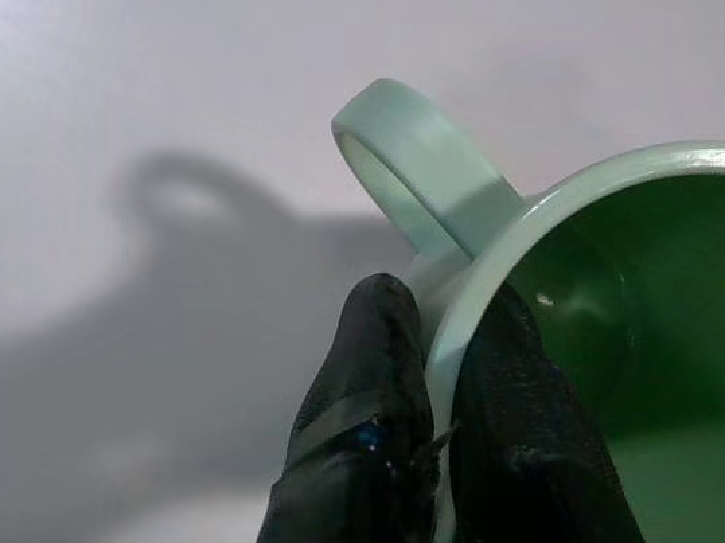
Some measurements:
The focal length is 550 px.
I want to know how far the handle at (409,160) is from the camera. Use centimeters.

~8.7 centimeters

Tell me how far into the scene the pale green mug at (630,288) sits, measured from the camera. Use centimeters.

~13.9 centimeters

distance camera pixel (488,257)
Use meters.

~0.071 meters

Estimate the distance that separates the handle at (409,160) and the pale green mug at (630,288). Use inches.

~3.3 inches

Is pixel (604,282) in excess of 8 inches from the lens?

no

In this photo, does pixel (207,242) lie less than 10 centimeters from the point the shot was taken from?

no

